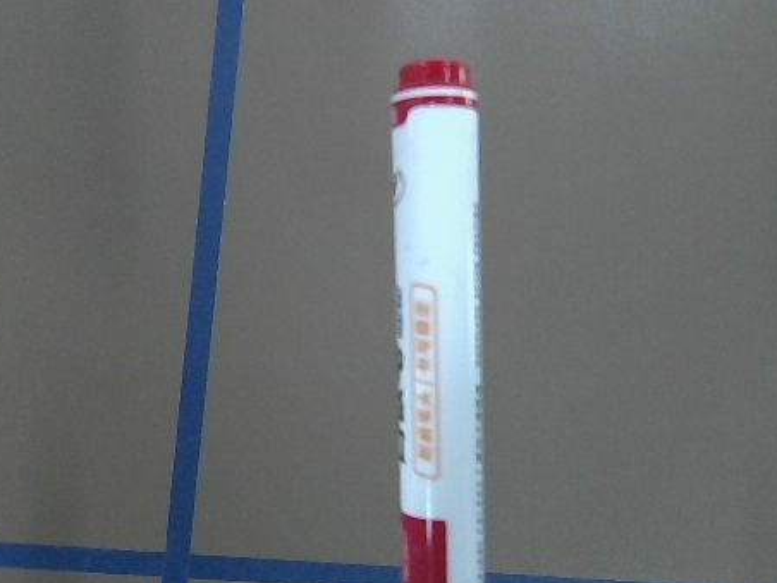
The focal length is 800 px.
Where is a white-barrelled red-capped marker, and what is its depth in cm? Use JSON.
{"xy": [434, 138], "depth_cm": 12.4}
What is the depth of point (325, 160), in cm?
32.8
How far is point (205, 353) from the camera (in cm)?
32.5
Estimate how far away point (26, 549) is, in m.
0.320
